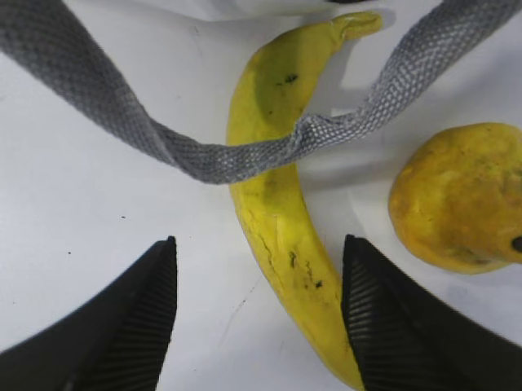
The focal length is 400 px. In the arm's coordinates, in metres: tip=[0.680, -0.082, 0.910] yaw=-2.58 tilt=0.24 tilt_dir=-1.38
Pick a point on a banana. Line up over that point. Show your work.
Banana: pixel (276, 195)
Spot straight below the gripper: (244, 210)
Gap right in the image ≈ 0.014 m
Gap up in the image ≈ 0.008 m
Image right, in the arm's axes = (cos(yaw), sin(yaw)) = (cos(-2.58), sin(-2.58)) = (-0.846, -0.533)
Image up, in the arm's axes = (-sin(yaw), cos(yaw)) = (0.533, -0.846)
Move = gap right · image right + gap up · image up = 0.014 · (-0.846, -0.533) + 0.008 · (0.533, -0.846) = (-0.008, -0.014) m
Target = tip + move = (0.680, -0.082) + (-0.008, -0.014) = (0.672, -0.096) m
Length of the move = √((-0.008)² + (-0.014)²) = 0.016 m
Lined up before moving (within 0.02 m)? 0.016 < 0.02, so yes
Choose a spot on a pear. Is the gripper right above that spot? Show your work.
Pear: pixel (457, 195)
Spot straight below the gripper: (244, 210)
Gap right in the image ≈ 0.084 m
Gap up in the image ≈ 0.011 m
Image right, in the arm's axes = (cos(yaw), sin(yaw)) = (cos(-2.58), sin(-2.58)) = (-0.846, -0.533)
Image up, in the arm's axes = (-sin(yaw), cos(yaw)) = (0.533, -0.846)
Move = gap right · image right + gap up · image up = 0.084 · (-0.846, -0.533) + 0.011 · (0.533, -0.846) = (-0.065, -0.054) m
Target = tip + move = (0.680, -0.082) + (-0.065, -0.054) = (0.615, -0.136) m
Length of the move = √((-0.065)² + (-0.054)²) = 0.085 m
Lined up (within 0.02 m)? 0.085 ≥ 0.02, so no
